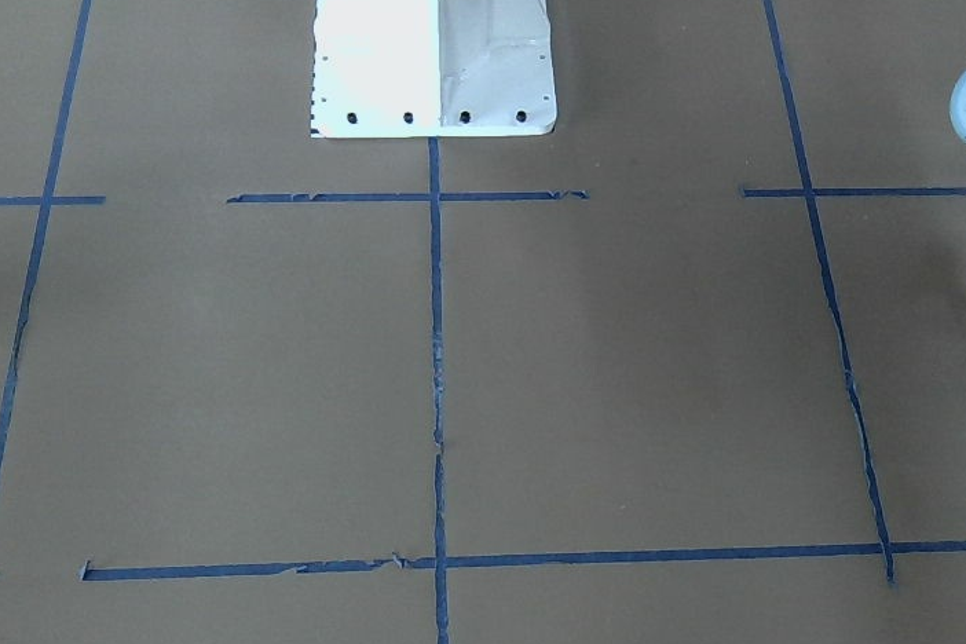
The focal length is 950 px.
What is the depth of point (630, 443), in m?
0.892
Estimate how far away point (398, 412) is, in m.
0.893
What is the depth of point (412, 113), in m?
1.021
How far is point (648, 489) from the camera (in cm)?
87.5
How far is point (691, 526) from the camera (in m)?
0.858
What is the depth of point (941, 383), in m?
0.930
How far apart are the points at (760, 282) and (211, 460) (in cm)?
57.0
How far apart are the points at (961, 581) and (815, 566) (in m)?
0.131
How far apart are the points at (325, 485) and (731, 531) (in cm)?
36.9
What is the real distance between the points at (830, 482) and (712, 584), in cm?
15.6
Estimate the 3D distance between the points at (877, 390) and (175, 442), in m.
0.671
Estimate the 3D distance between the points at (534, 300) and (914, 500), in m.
0.408
